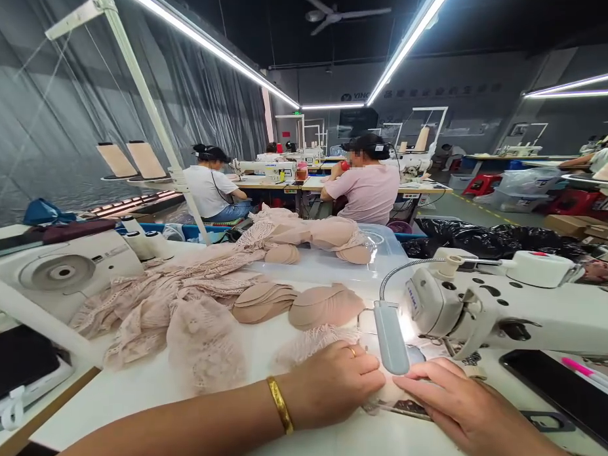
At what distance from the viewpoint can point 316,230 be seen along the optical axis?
596 mm

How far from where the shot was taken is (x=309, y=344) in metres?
0.328

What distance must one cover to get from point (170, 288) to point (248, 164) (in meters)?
1.604

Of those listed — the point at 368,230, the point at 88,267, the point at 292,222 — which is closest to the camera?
the point at 88,267

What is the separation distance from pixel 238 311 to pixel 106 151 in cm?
63.1

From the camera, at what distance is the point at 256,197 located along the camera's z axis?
184.3cm

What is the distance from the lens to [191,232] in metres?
0.900

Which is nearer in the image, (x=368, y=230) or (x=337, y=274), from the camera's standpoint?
(x=337, y=274)

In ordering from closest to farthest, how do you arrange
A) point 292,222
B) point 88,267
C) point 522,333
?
point 522,333, point 88,267, point 292,222

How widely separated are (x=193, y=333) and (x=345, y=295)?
29.0cm

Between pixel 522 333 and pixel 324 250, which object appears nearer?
pixel 522 333

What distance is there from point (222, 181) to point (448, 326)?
1.429 meters

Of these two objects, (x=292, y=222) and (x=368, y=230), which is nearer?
(x=292, y=222)

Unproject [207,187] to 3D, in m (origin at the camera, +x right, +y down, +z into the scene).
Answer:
(-0.632, -0.354, 1.331)

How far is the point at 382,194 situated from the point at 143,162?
1.031 metres

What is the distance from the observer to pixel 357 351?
281 mm

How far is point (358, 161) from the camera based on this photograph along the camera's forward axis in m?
1.147

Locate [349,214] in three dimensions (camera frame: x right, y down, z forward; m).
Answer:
(0.280, -0.106, 1.253)

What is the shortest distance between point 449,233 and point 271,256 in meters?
0.487

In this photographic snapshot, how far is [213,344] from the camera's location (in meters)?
0.331

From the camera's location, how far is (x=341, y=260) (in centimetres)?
57.1

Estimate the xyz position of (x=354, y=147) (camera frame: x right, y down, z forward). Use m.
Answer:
(0.272, -0.582, 1.116)

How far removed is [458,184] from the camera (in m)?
3.923
